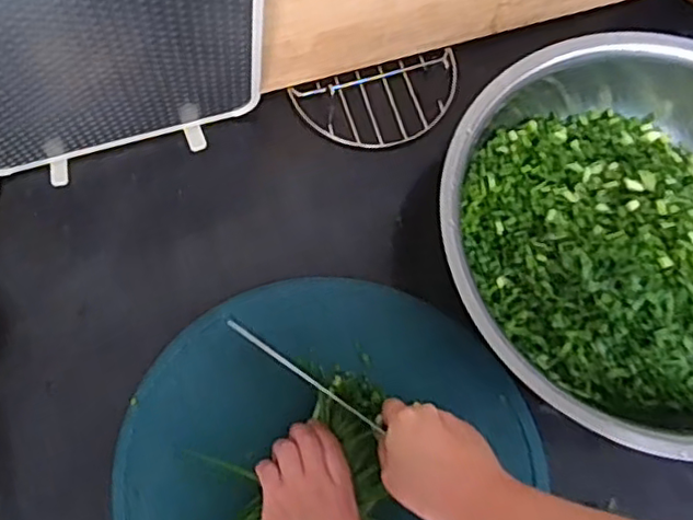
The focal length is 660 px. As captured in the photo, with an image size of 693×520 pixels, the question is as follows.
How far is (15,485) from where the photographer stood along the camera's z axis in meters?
0.56

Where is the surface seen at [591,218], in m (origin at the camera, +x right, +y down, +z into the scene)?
(0.200, -0.039, 0.612)

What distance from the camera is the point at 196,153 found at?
65.0 cm

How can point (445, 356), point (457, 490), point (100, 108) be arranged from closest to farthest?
point (457, 490) < point (100, 108) < point (445, 356)

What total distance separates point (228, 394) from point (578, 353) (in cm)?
29.7

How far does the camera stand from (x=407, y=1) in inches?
24.07

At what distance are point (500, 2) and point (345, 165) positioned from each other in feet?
0.72

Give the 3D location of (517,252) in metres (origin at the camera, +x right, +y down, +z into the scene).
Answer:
(0.141, -0.010, 0.616)

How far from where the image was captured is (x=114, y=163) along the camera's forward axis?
0.64m

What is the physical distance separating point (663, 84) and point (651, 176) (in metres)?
0.17

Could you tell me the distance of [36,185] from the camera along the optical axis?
0.62m

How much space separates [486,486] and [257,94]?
1.255 ft

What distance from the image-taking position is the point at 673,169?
65.5 centimetres

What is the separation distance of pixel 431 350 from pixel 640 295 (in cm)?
17.1

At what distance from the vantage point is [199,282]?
61.6 cm

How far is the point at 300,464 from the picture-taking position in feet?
1.79

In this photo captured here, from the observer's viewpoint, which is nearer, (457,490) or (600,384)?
(457,490)

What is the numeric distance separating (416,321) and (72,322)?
0.32 m

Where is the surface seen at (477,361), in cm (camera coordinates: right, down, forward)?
(11.0, 8.7, 63.6)

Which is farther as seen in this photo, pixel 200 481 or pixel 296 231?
pixel 296 231

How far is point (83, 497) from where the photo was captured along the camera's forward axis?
22.15 inches

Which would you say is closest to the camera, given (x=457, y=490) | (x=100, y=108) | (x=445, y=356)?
(x=457, y=490)
